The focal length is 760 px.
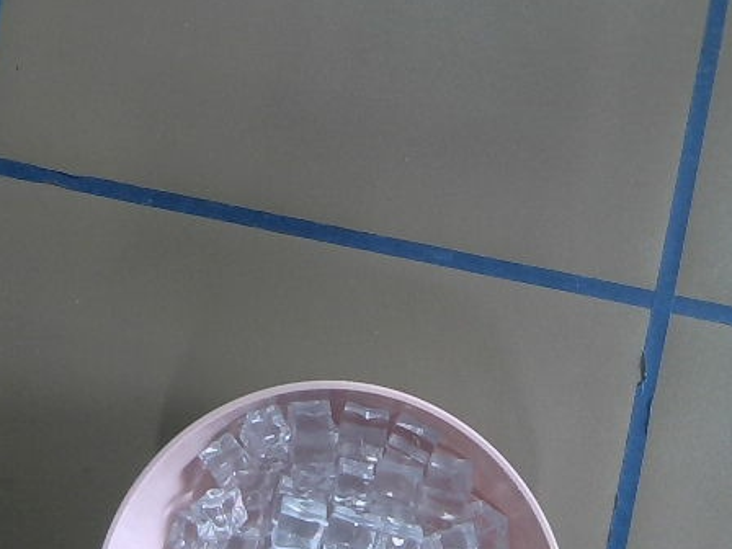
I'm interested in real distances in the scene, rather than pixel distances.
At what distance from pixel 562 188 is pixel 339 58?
14.6 cm

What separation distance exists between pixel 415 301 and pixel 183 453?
5.87 inches

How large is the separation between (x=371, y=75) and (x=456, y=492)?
0.746 ft

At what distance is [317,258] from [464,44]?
0.481 feet

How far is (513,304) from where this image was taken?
41.9cm

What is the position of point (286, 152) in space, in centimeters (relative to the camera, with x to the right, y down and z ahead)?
(-4.5, -6.9, 42.4)

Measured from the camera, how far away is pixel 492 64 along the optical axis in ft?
1.382

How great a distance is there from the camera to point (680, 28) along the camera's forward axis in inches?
16.46

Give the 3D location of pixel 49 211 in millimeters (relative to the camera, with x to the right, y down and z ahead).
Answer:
(-180, -36, 427)

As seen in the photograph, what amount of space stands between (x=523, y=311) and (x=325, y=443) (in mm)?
132

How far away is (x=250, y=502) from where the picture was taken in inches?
14.69

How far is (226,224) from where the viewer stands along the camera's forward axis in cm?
42.4

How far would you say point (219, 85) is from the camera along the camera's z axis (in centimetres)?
42.6

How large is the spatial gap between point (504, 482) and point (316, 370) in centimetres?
12.8

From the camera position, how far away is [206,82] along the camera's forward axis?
426 mm

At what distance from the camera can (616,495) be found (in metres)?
0.416

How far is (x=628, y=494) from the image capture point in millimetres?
416

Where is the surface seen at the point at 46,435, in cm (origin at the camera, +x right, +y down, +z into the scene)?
(-17.8, 9.0, 42.4)
